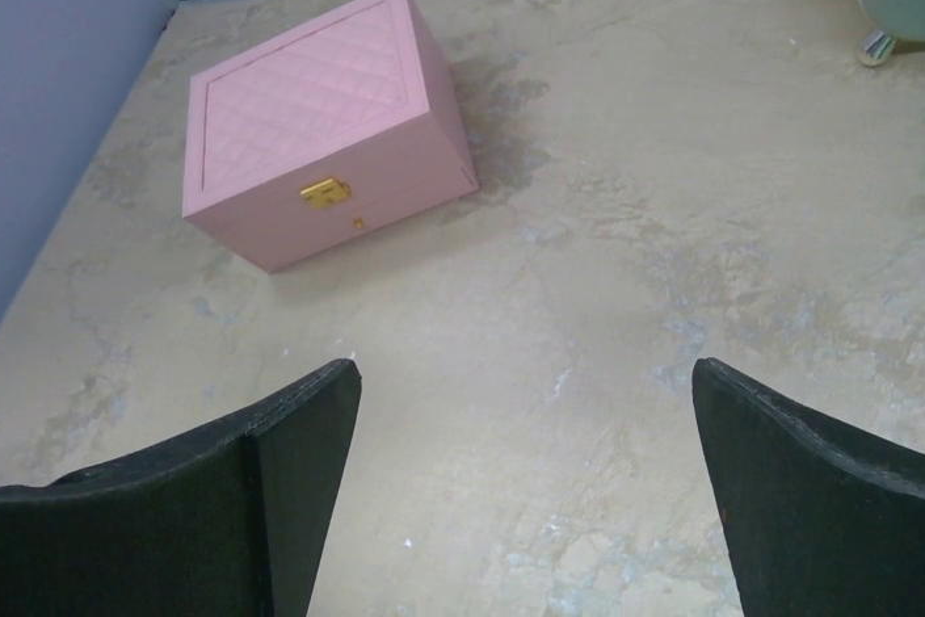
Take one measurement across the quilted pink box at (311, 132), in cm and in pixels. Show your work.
Real size ~ 19.6 cm
Endpoints: (274, 38), (353, 236)
Size in pixels = sqrt((353 - 274)**2 + (236 - 38)**2) = 213 px
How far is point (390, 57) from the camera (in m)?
0.465
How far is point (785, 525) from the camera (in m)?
0.096
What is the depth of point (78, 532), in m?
0.057
